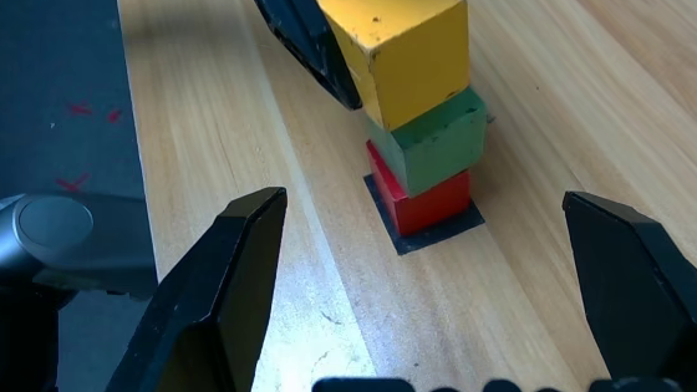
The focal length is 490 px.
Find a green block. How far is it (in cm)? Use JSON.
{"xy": [442, 142], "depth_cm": 20.3}
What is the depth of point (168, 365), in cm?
7.2
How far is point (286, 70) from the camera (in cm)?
33.4
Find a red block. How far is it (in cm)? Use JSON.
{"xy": [417, 213], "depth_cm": 24.4}
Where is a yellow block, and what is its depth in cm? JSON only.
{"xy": [397, 20], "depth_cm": 15.6}
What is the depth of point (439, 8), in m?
0.16
